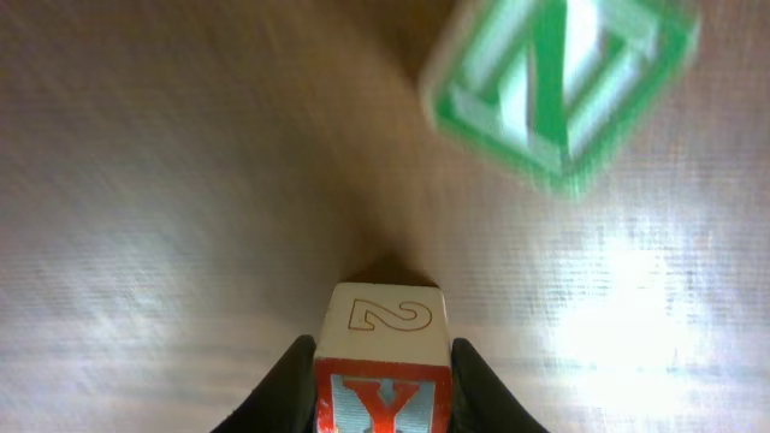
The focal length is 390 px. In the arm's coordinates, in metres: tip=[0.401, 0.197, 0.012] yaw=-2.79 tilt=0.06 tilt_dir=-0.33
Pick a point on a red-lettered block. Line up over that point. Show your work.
Red-lettered block: pixel (383, 366)
Where the gripper would land: (380, 358)
Error right in the picture ≈ 0.002 m
Error up in the picture ≈ 0.010 m (as if seen from straight overhead; perspective puts the point's pixel below the landing spot)
Picture right, in the arm's axes = (cos(yaw), sin(yaw)) = (cos(-2.79), sin(-2.79)) = (-0.939, -0.344)
Picture up, in the arm's axes = (-sin(yaw), cos(yaw)) = (0.344, -0.939)
Move = error right × picture right + error up × picture up = 0.002 × (-0.939, -0.344) + 0.010 × (0.344, -0.939) = (0.002, -0.010) m
New position = tip + move = (0.401, 0.197) + (0.002, -0.010) = (0.403, 0.187) m
Distance to move = √(0.002² + (-0.010)²) = 0.010 m
Already lined up (within 0.02 m)? 0.010 < 0.02, so yes
